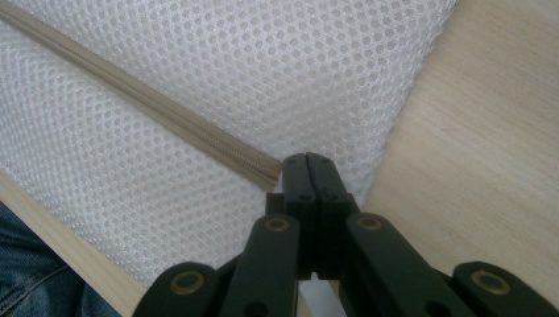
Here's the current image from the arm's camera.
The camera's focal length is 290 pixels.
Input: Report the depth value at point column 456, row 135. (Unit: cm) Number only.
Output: 10
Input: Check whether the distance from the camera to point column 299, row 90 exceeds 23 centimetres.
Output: Nope
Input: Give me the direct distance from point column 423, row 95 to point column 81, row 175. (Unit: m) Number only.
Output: 0.13
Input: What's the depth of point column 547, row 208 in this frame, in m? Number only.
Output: 0.09
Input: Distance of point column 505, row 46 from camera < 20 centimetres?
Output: Yep
